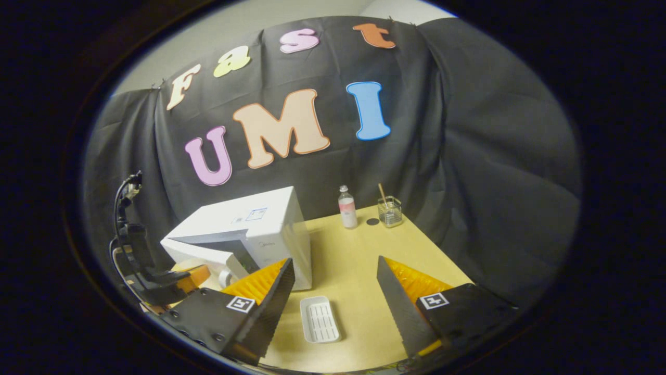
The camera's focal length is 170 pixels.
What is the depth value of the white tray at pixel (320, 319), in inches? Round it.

11 in

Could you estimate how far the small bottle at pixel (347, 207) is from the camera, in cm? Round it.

64 cm

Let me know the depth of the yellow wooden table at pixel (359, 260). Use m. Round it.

0.48 m

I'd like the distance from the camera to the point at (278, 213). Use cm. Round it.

37 cm

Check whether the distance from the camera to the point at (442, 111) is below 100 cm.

Yes

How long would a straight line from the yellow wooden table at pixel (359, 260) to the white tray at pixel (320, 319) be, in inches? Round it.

10 in

